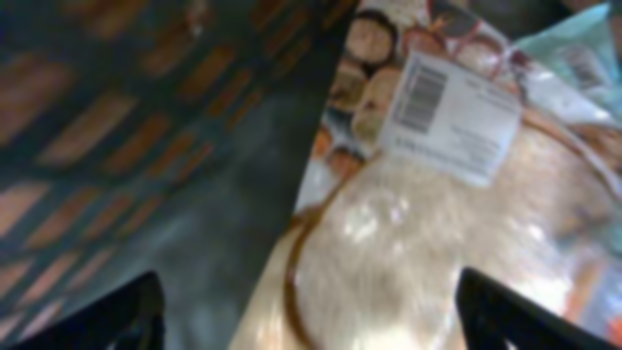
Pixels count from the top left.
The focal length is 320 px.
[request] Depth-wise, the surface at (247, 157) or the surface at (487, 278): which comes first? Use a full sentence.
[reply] Looking at the surface at (247, 157) and the surface at (487, 278), the camera sits closer to the surface at (487, 278).
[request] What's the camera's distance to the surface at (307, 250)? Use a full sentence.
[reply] The surface at (307, 250) sits 5.4 in from the camera.
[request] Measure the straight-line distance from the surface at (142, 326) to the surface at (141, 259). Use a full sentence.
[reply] The direct distance between the surface at (142, 326) and the surface at (141, 259) works out to 4.4 in.
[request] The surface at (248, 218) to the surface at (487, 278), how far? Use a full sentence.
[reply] Between the surface at (248, 218) and the surface at (487, 278), the distance is 5.2 in.
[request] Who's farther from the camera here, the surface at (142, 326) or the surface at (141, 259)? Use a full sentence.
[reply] Of the surface at (142, 326) and the surface at (141, 259), the one farther from the camera is the surface at (141, 259).
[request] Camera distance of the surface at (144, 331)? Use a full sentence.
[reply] The camera is separated from the surface at (144, 331) by 3.3 in.
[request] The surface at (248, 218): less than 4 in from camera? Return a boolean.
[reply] False
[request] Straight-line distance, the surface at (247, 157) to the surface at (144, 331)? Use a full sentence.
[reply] From the surface at (247, 157) to the surface at (144, 331) it is 4.5 in.
